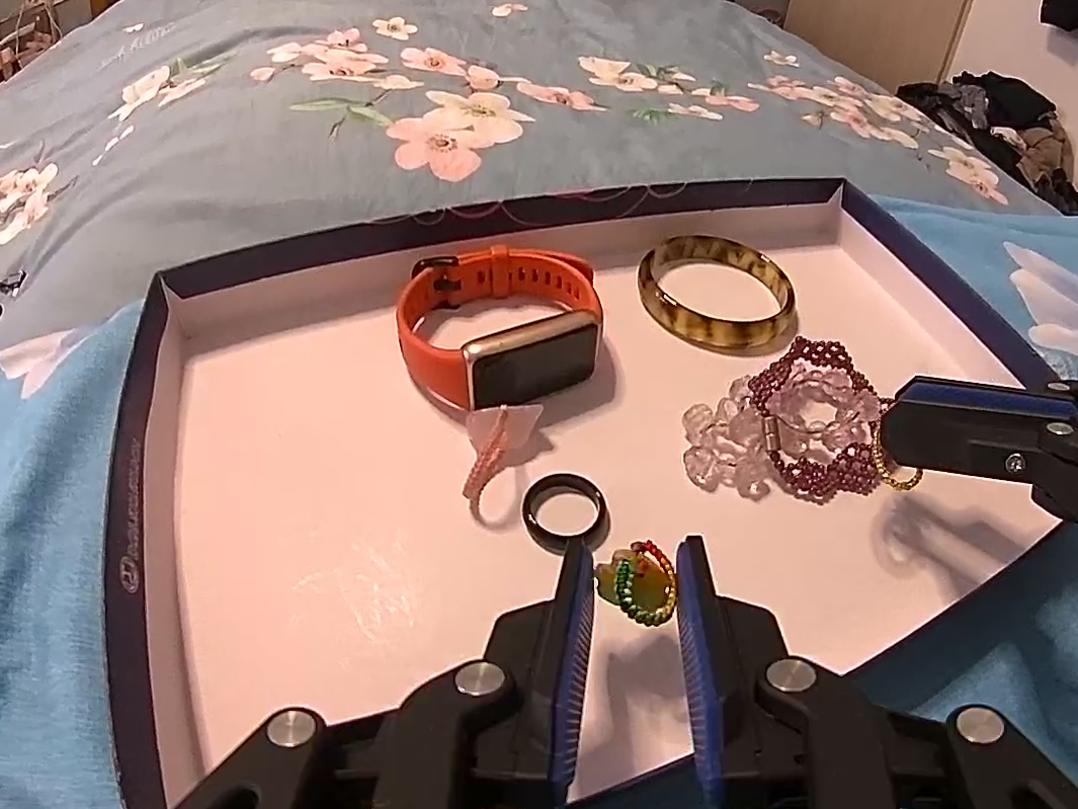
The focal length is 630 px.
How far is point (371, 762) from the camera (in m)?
0.067
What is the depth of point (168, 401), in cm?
15.7
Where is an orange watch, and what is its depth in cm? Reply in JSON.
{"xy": [542, 356], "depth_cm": 17.7}
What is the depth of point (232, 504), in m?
0.147
